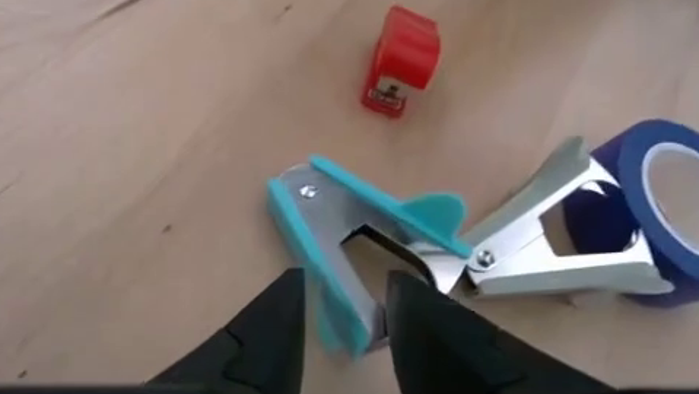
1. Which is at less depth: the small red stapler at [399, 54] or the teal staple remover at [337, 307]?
the teal staple remover
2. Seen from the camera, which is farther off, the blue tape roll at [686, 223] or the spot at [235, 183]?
the blue tape roll at [686, 223]
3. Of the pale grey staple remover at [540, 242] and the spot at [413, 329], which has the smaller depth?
the spot at [413, 329]
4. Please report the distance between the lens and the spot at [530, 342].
~0.147 meters
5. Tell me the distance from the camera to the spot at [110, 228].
~0.118 meters
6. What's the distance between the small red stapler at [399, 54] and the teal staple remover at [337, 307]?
~0.084 meters
